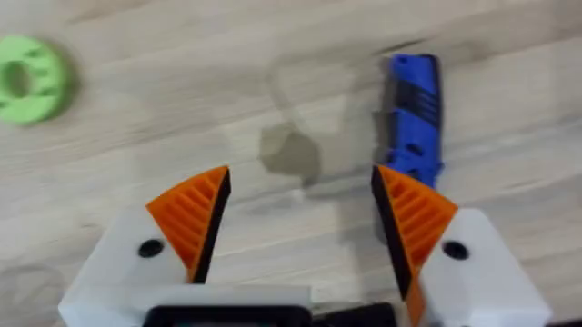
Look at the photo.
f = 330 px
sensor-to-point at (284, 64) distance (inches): 13.6
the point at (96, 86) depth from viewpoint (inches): 14.1
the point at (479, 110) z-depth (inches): 13.5
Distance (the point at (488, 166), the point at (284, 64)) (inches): 9.5
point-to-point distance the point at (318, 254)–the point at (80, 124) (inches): 11.8
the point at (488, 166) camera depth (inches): 13.8
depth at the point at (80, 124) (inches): 14.3
